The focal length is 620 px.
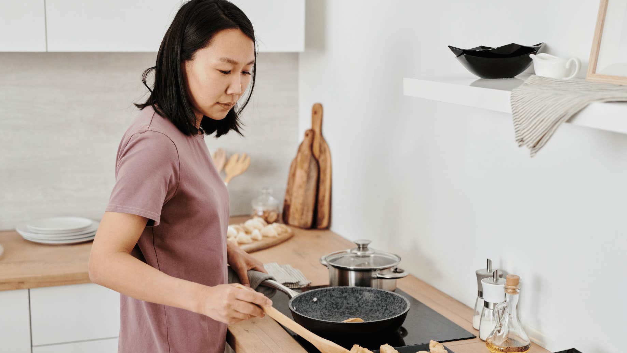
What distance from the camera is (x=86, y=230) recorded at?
2173mm

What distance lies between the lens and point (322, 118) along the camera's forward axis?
2.42 meters

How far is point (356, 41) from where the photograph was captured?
212cm

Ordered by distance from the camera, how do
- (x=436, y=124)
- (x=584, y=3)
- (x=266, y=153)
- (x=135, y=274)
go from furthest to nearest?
(x=266, y=153)
(x=436, y=124)
(x=584, y=3)
(x=135, y=274)

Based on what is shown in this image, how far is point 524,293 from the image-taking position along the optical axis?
4.65ft

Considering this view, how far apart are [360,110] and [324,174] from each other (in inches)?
15.0

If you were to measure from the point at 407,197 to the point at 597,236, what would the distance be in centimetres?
72

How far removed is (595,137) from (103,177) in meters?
1.80

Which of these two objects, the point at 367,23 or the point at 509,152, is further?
the point at 367,23

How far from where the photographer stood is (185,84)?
124 centimetres

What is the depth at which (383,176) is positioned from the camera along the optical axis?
200 cm

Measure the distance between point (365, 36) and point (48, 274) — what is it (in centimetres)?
124

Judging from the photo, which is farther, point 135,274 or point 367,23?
point 367,23

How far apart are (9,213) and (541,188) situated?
1880mm

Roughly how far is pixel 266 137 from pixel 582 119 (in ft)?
6.04

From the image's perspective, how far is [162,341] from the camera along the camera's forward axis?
51.0 inches

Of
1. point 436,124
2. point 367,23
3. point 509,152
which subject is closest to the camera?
point 509,152

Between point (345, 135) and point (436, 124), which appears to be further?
point (345, 135)

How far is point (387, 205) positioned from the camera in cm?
199

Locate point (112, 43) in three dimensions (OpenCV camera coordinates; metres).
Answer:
(-0.66, -0.44, 2.02)

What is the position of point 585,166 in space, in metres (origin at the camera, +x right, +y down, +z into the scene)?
(0.54, -0.02, 1.24)

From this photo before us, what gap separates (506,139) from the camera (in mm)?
1436

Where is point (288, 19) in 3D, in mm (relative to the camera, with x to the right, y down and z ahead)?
(-90, -561, 2213)
